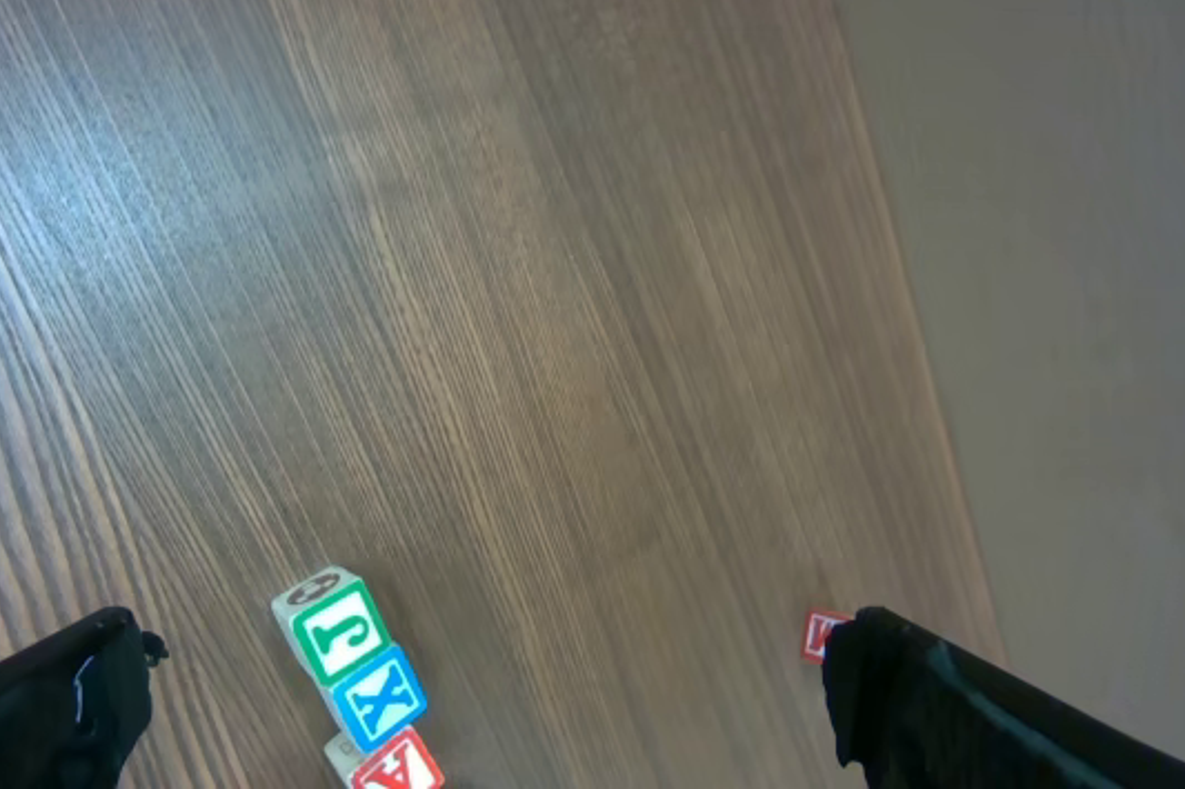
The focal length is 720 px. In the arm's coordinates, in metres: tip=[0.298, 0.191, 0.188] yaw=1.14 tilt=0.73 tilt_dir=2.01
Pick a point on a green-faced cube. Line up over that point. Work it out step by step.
Green-faced cube: at (327, 614)
Spot straight below the gripper: (227, 515)
Offset right in the picture ≈ 0.031 m
Offset up in the picture ≈ -0.033 m
Picture right, in the arm's axes = (cos(yaw), sin(yaw)) = (cos(1.14), sin(1.14)) = (0.418, 0.909)
Picture up, in the arm's axes = (-sin(yaw), cos(yaw)) = (-0.909, 0.418)
Move = offset right × picture right + offset up × picture up = 0.031 × (0.418, 0.909) + (-0.033) × (-0.909, 0.418) = (0.043, 0.014) m
New position = tip + move = (0.298, 0.191) + (0.043, 0.014) = (0.341, 0.205) m
Length of the move = √(0.043² + 0.014²) = 0.045 m
Lined up before the move (within 0.02 m)? 0.045 ≥ 0.02, so no
